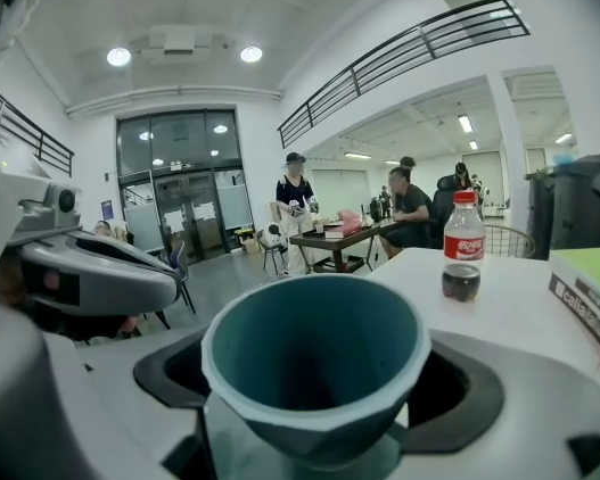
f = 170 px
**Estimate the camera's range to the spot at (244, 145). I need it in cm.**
That's 473.8 cm.

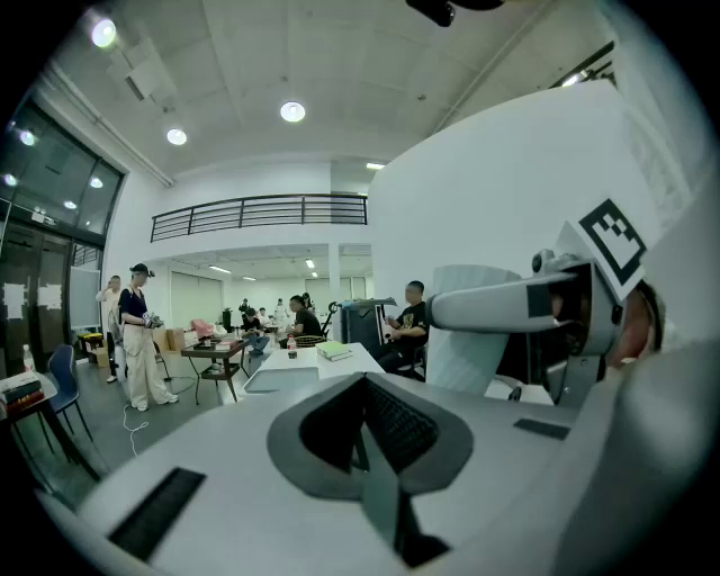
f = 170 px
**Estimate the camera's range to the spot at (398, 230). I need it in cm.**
That's 245.5 cm.

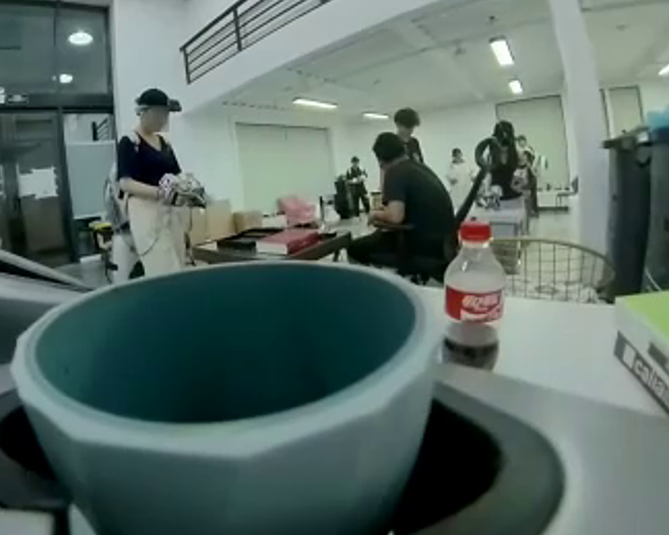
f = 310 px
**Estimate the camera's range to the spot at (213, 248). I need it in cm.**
That's 143.3 cm.

